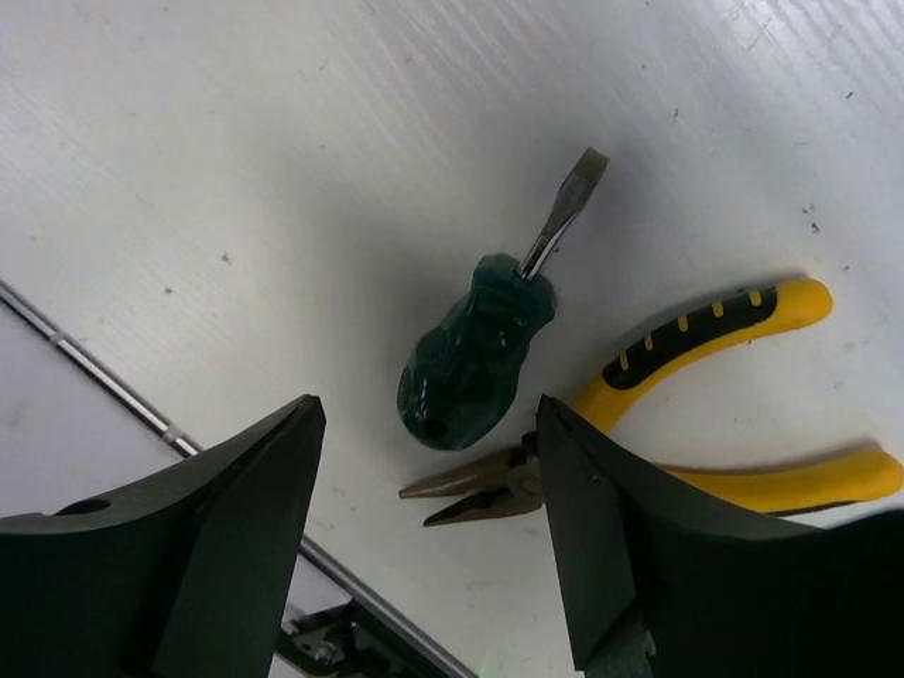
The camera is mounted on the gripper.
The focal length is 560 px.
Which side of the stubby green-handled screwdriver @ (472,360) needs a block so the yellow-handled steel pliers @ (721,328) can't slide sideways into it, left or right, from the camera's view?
right
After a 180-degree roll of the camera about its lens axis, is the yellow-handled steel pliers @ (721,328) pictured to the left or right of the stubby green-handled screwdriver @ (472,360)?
left
